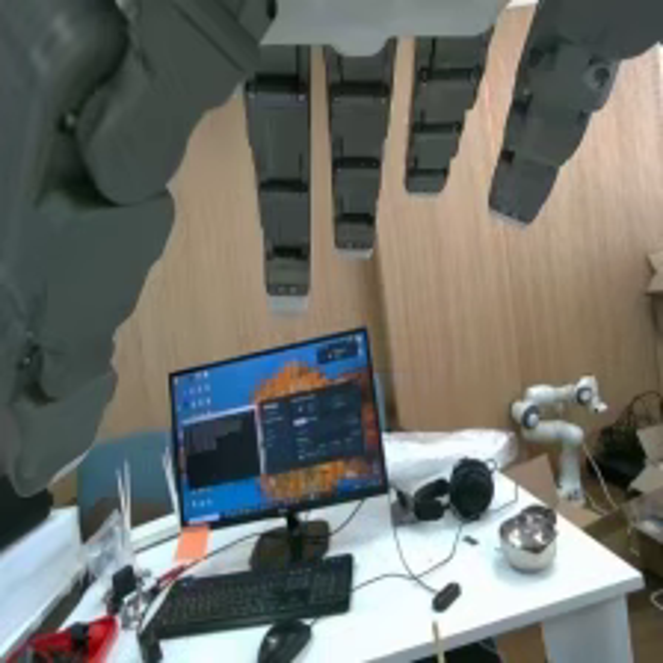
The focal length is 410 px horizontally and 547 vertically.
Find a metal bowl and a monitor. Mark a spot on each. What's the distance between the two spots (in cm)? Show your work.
Metal bowl: at (528, 540), depth ≈ 79.2 cm
Monitor: at (282, 430), depth ≈ 105.2 cm
Offset across the image ≈ 52.9 cm
Depth offset = 105.2 - 79.2 = 26.0 cm
Total distance = √(offset across the image² + depth offset²) = √(52.9² + 26.0²) = 58.9 cm
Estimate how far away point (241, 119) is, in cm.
272.7
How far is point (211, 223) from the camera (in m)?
2.70
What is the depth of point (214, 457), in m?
1.06
